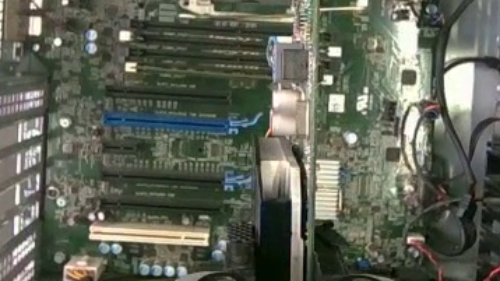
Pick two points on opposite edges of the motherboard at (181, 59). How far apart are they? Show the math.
Real span ≈ 28.9 cm
Edges: (34, 50), (429, 76)
Apparent span = √((429 - 34)² + (76 - 50)²) = 396 px
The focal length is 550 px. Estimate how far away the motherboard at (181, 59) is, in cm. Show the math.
Depth = focal length · real span / apparent span = 550 · 28.9 / 396 = 40.1 cm
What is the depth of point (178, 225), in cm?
40.3
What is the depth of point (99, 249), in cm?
39.6
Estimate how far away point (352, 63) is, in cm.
40.6
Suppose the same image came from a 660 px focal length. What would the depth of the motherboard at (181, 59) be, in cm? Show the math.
Depth = focal length · real span / apparent span = 660 · 28.9 / 396 = 48.2 cm
